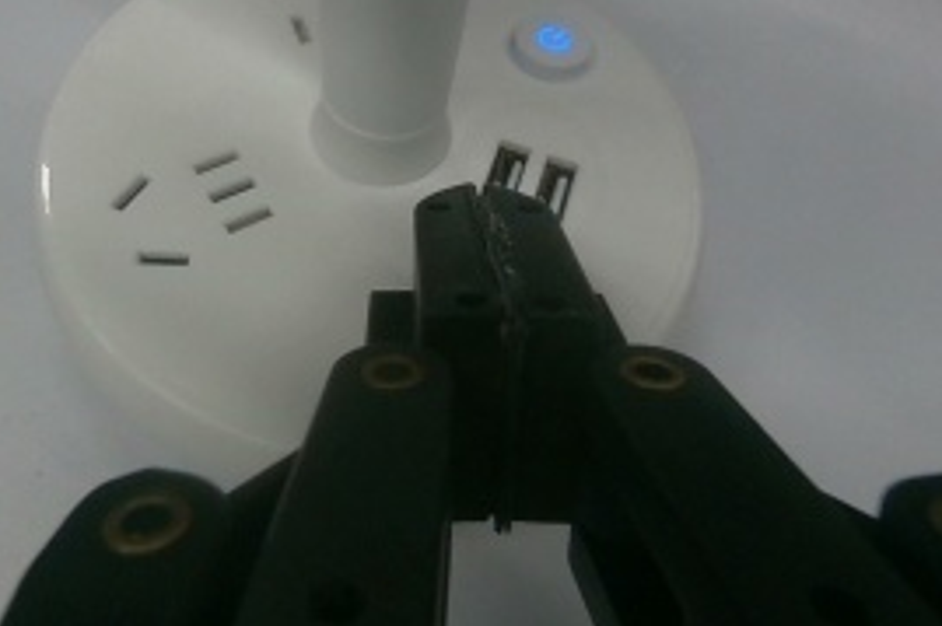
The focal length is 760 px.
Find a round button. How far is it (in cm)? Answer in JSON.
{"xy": [548, 40], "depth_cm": 14.7}
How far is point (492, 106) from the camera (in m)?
0.139
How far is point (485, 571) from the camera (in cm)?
12.1
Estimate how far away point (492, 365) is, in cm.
7.7
